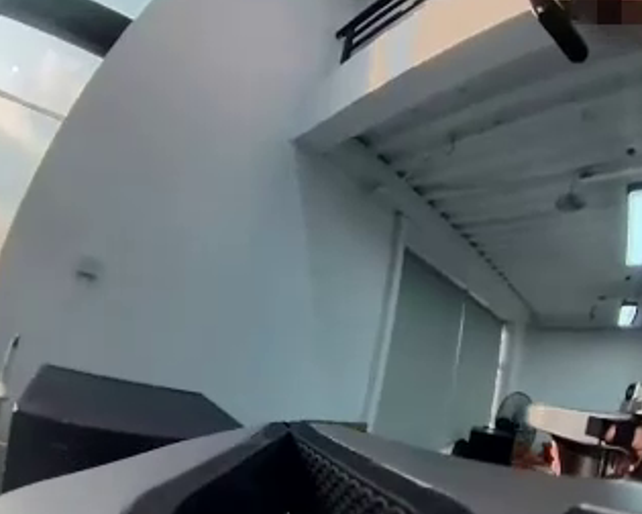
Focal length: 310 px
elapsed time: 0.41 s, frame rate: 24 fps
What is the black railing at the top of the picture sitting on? The edge of the upper level
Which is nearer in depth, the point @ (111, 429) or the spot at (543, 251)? The point @ (111, 429)
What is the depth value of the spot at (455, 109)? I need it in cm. 174 cm
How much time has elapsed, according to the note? The elapsed time is 0.41 s.
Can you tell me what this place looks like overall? It is a tilted view of a tall indoor space with a large pale wall, a bit of sky showing through glass on the left, and an upper level with a black railing. On the right, a lower area has a ribbed white ceiling with bright lights, large panels along the wall and a fan near some furniture. Dark, angular objects fill the bottom of the view.
